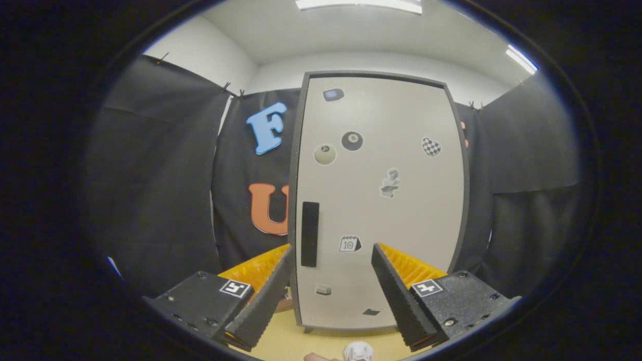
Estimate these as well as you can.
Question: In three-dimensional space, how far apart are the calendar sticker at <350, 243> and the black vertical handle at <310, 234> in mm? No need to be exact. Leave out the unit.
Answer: 82

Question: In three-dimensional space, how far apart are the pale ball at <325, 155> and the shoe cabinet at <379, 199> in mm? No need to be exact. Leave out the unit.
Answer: 143

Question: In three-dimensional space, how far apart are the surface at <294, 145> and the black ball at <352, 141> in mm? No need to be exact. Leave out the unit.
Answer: 118

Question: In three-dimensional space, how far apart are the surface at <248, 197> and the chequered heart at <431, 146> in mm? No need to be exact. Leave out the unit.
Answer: 1063

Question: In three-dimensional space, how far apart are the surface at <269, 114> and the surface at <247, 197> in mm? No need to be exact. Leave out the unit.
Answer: 675

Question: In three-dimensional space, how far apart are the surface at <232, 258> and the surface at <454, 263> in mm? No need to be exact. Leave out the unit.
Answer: 1326

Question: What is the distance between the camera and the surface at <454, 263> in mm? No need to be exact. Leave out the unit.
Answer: 248

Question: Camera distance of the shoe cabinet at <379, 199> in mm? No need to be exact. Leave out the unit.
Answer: 301

